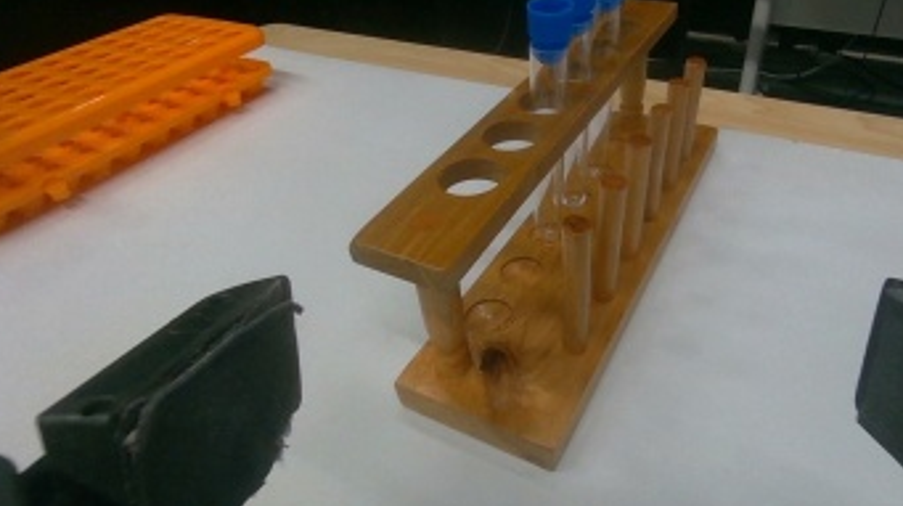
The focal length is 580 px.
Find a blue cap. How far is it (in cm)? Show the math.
Pixel: (549, 9)
Edges: (528, 22), (570, 22)
Apparent size = 570 - 528 = 42 px
Actual size ~ 1.5 cm
Distance = focal length * actual size / apparent size = 580 * 1.5 / 42 = 20.7 cm
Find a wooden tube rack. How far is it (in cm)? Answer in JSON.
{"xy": [493, 380], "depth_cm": 21.6}
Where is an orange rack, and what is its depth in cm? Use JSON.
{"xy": [72, 115], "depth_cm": 35.2}
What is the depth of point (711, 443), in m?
0.206
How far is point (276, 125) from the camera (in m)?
0.425
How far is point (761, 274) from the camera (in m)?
0.270
